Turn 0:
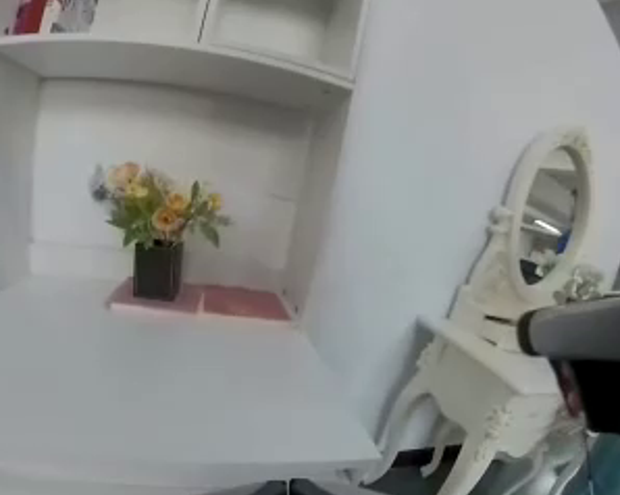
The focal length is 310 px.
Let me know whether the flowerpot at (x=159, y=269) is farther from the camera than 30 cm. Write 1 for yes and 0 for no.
1
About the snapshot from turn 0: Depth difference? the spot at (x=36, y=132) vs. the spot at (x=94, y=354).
23.5 cm
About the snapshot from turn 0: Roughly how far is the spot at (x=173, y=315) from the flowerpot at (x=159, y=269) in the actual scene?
10.1 cm
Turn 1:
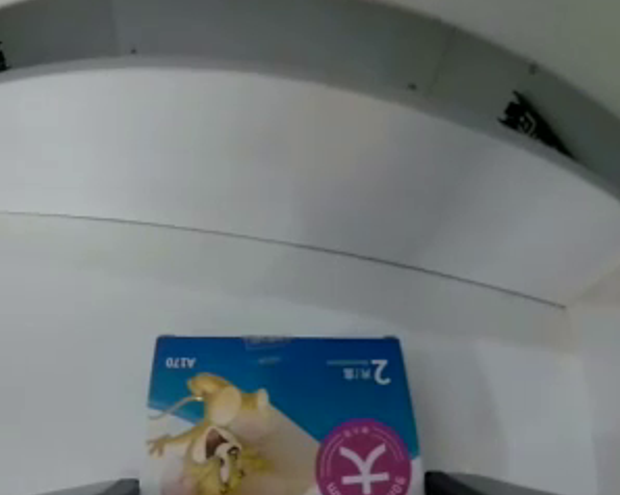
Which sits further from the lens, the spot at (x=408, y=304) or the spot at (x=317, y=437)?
The spot at (x=408, y=304)
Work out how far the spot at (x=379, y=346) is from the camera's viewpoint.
10.7 cm
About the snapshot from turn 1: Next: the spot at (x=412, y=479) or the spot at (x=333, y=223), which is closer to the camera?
The spot at (x=412, y=479)
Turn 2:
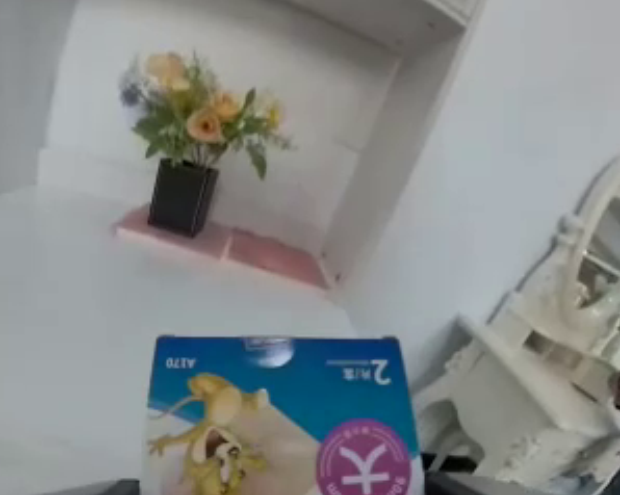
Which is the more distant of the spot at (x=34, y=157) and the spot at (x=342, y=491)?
The spot at (x=34, y=157)
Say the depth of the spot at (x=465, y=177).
77.7 cm
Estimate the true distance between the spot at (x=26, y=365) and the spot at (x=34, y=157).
59.1 cm
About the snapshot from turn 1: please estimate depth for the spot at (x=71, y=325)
10.7 cm
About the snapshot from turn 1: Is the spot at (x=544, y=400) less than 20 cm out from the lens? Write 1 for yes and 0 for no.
1
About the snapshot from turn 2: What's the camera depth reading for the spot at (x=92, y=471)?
14.4 cm
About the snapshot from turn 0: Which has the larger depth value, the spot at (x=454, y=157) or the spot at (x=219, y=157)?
The spot at (x=454, y=157)
